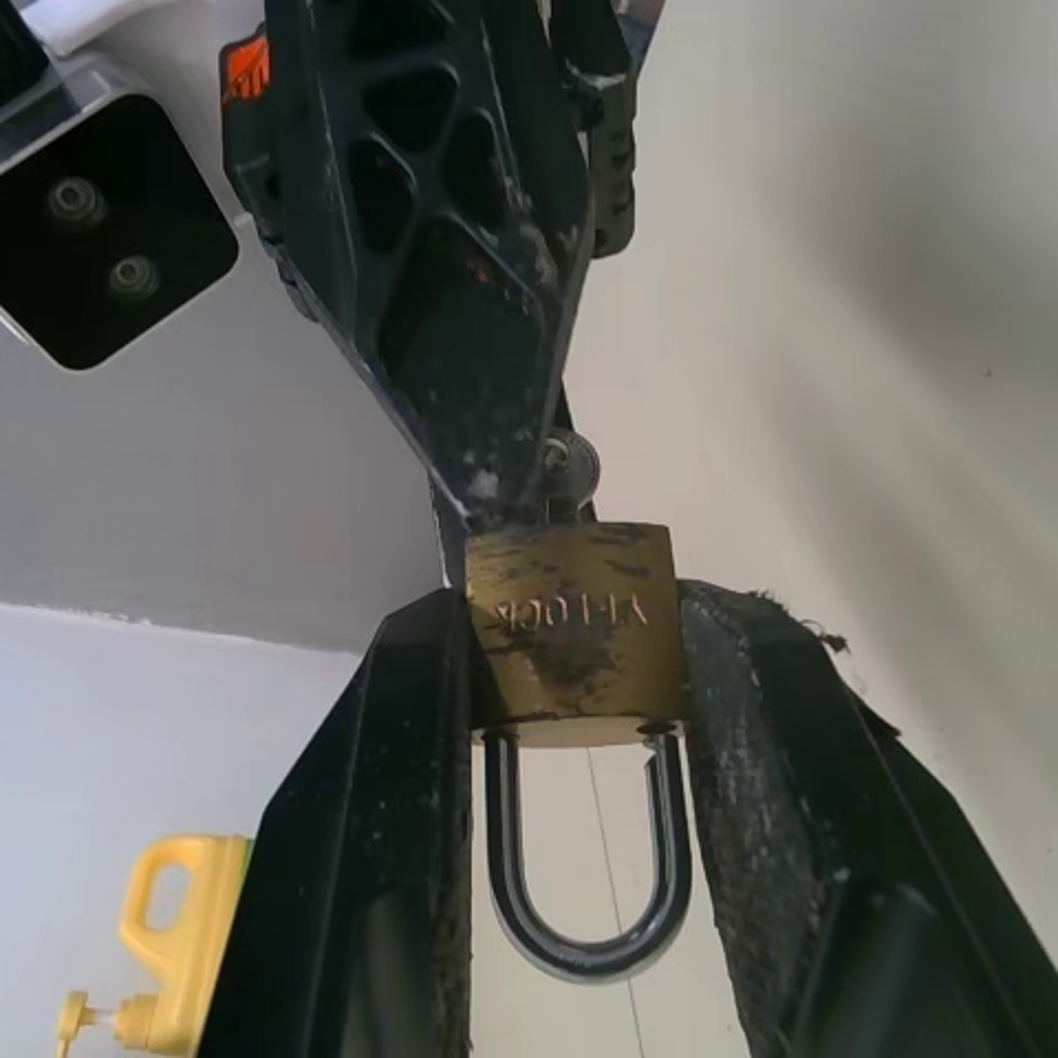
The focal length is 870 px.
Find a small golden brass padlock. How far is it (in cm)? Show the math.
Pixel: (574, 605)
Opposite edges: (569, 525), (581, 743)
Size in pixels = √((581 - 569)² + (743 - 525)²) = 218 px
True size ≈ 2.4 cm
Distance = focal length · true size / size in pixels = 870 · 2.4 / 218 = 9.6 cm
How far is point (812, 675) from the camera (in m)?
0.07
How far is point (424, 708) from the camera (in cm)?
7.3
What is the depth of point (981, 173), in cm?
22.7
